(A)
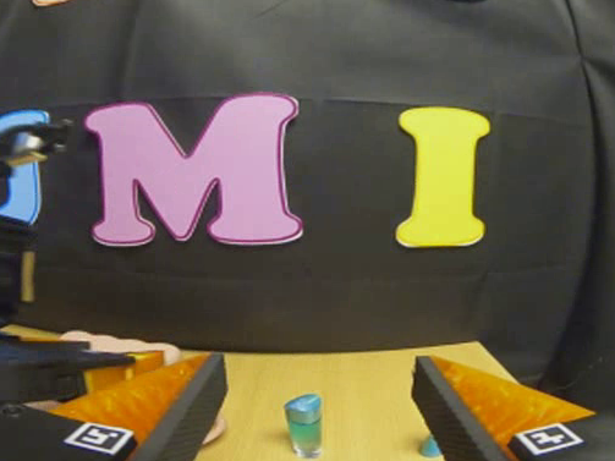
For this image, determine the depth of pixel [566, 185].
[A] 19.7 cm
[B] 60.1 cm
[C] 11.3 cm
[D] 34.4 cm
B
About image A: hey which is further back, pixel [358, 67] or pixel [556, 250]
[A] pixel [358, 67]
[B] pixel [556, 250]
B
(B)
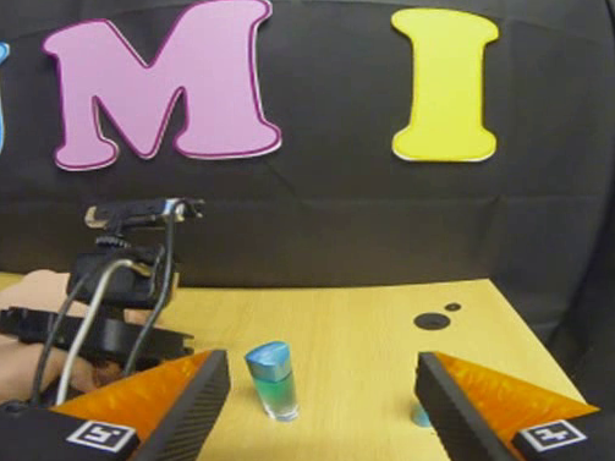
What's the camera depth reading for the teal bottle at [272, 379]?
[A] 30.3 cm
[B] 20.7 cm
A
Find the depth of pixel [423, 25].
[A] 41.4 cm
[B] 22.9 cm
A
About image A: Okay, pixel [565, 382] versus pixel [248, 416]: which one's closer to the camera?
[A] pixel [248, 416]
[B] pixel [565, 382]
A
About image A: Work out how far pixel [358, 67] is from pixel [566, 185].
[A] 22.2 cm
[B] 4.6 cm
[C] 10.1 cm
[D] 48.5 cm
D
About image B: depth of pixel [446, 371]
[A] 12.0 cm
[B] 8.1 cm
A
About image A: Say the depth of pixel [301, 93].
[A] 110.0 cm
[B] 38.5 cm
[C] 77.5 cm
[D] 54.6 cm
D
